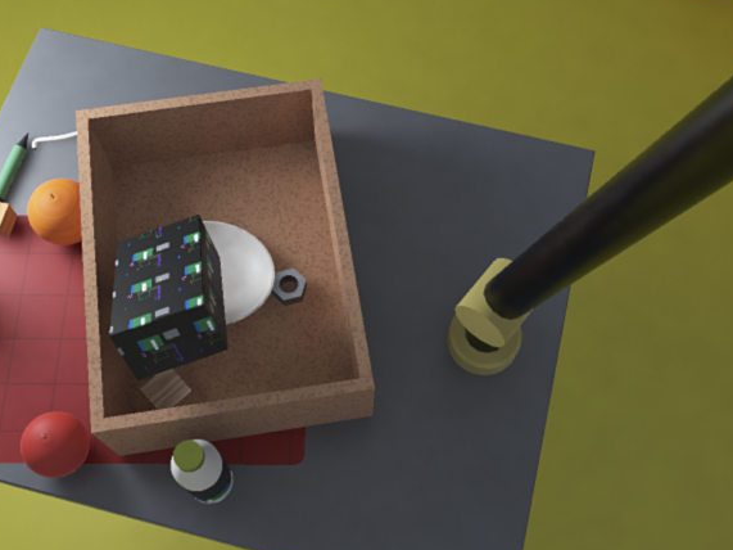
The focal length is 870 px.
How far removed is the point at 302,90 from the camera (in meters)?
1.075

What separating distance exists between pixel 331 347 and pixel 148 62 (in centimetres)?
49.9

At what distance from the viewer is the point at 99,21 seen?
2.142m

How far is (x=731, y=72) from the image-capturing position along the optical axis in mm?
2106

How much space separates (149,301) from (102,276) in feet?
0.492

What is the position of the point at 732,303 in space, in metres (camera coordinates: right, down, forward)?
(0.784, 0.062, 1.872)

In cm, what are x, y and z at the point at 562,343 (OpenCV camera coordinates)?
(41.3, 14.4, 183.1)

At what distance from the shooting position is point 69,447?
3.147 ft

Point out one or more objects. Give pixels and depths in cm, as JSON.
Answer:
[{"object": "marker", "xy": [9, 171], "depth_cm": 114.3}, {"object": "block", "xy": [168, 391], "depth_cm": 100.0}]

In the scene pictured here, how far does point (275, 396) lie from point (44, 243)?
16.19 inches

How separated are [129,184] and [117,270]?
0.241 m

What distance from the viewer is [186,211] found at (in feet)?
3.734

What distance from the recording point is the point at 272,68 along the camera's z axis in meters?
2.094

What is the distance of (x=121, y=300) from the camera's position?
899 millimetres

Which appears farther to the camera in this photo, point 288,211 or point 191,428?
point 288,211

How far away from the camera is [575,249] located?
70.7 cm
